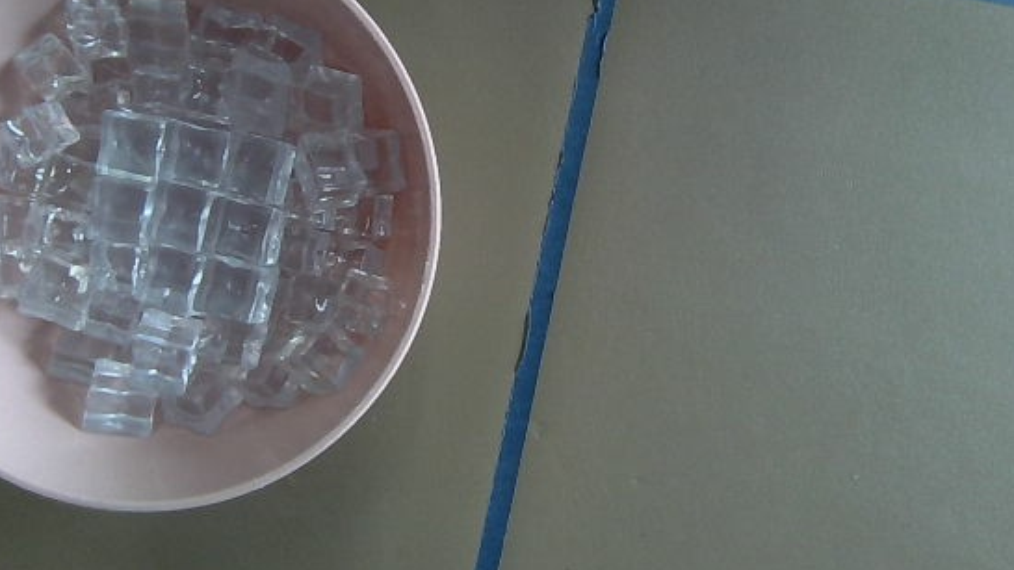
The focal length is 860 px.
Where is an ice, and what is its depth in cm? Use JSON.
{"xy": [119, 407], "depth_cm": 33.2}
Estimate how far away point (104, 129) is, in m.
0.325
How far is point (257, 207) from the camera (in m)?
0.328
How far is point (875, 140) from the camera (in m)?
0.378
